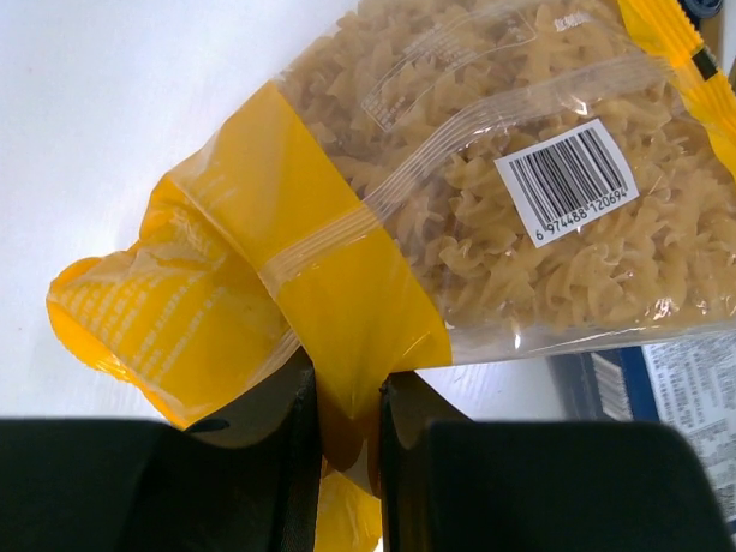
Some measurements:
Euclidean distance pixel (681, 393) to the bag at pixel (468, 217)	16.0 centimeters
pixel (293, 163) observed depth	13.4 centimeters
depth order pixel (144, 75) vs the bag at pixel (468, 217) - farther	pixel (144, 75)
sensor-to-pixel (267, 168) distance	13.4 centimeters
dist pixel (566, 53) to pixel (280, 166)	9.9 centimeters
